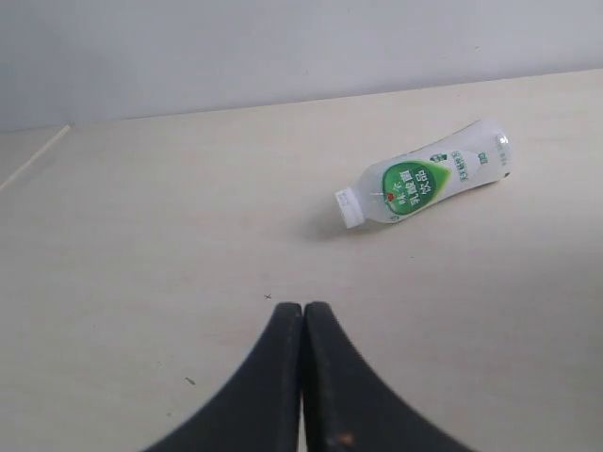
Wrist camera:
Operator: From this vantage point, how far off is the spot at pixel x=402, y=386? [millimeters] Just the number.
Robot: 365
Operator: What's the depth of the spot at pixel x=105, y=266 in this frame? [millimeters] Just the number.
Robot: 605
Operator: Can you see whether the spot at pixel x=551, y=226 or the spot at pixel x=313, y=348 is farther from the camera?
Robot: spot at pixel x=551, y=226
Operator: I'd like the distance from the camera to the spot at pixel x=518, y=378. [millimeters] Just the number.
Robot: 343
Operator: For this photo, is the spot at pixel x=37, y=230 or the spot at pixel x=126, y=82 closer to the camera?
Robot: spot at pixel x=37, y=230
